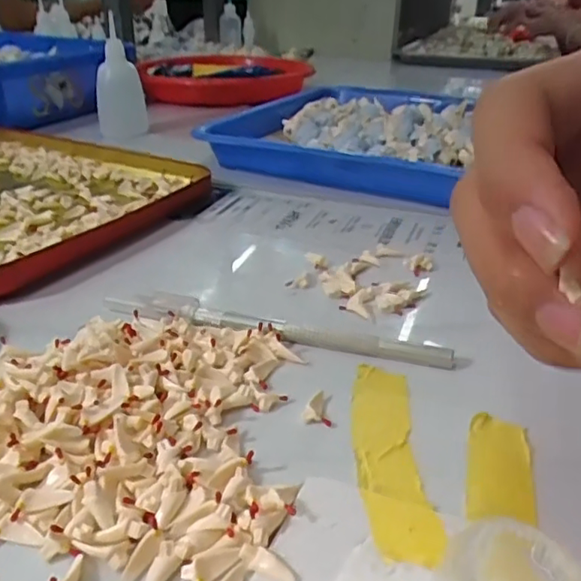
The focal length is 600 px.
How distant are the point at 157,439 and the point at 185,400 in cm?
2.0

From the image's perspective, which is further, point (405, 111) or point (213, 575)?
point (405, 111)

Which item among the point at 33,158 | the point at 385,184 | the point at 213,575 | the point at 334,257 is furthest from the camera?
the point at 33,158

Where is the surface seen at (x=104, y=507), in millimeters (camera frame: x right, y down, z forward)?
(-53, 61, 170)

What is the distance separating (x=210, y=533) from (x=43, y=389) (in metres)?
0.084

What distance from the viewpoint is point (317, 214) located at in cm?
38.6

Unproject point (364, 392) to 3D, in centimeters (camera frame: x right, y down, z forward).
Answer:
(2.8, 3.8, 22.5)

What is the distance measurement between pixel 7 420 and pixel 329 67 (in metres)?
1.016

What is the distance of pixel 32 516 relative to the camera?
166 mm

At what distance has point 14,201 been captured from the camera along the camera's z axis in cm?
39.2

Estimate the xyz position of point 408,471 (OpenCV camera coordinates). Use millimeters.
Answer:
(37, 57, 189)

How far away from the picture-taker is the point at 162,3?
1.445 meters

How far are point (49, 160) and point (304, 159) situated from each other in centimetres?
19.9

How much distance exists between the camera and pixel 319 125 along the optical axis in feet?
1.612

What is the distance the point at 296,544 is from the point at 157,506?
0.041 meters

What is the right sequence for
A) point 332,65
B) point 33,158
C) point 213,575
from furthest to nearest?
point 332,65 > point 33,158 > point 213,575

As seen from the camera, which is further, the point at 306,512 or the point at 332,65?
the point at 332,65

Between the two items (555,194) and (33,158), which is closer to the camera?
(555,194)

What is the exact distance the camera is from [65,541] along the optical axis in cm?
16.1

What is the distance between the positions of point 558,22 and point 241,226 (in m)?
1.179

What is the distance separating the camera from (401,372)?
23.6cm

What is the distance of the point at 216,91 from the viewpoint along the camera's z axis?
0.663 m

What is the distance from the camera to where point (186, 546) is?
158 millimetres
